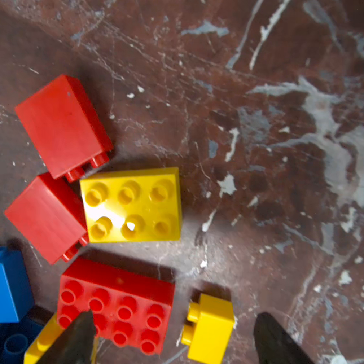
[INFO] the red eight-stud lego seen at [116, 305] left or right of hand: Left.
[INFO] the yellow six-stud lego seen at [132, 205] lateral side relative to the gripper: Left.
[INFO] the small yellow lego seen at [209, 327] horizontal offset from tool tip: 2.2 cm to the right.
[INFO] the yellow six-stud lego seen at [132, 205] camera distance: 11.8 cm.
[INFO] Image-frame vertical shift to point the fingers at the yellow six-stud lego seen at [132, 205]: Up.
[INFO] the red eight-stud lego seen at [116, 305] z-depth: 13.7 cm.
